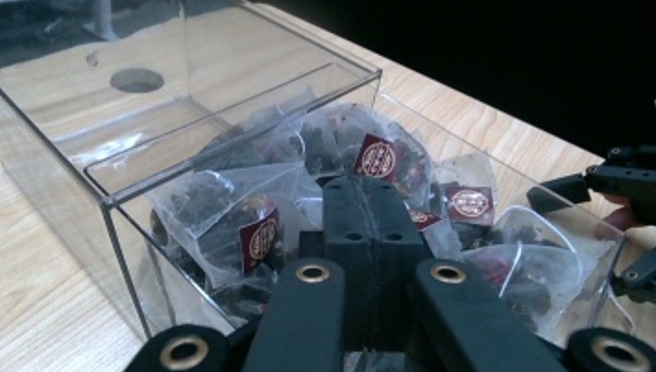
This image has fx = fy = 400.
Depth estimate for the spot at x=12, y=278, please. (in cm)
Somewhere near 21.4 centimeters.
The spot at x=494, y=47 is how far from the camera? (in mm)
I'd say 788 millimeters.
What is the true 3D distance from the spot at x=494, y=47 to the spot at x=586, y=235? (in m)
Around 0.709 meters, point to point.
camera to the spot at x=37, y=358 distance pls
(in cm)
It's roughly 18.8 centimeters from the lens.
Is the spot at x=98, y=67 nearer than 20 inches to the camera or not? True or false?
True.
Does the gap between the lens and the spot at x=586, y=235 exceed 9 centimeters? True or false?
True.
